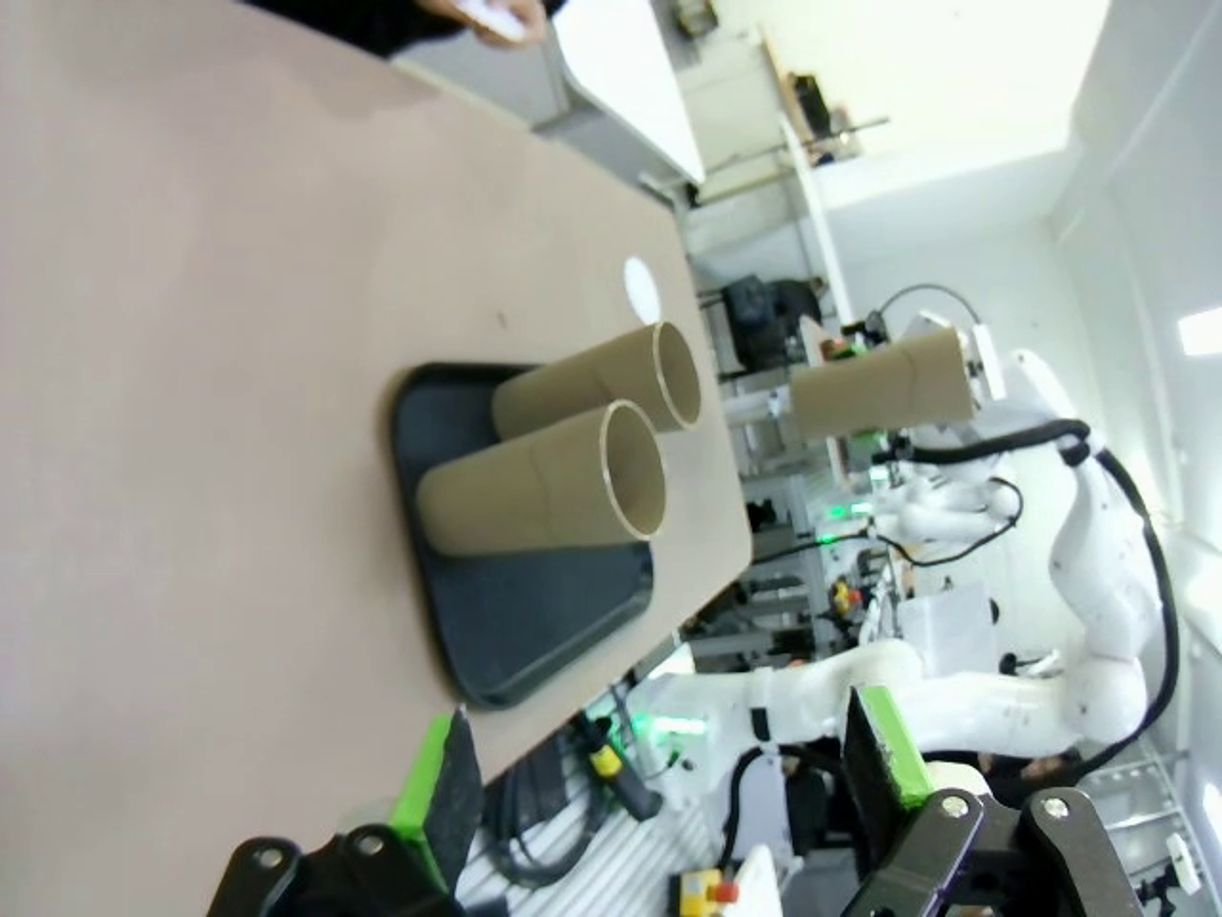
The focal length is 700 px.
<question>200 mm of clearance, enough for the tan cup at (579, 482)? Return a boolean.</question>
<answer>True</answer>
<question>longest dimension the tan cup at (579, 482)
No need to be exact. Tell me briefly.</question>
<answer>It measures roughly 169 mm.</answer>
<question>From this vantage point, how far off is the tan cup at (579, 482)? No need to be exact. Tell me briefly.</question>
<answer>It's about 392 mm away.</answer>
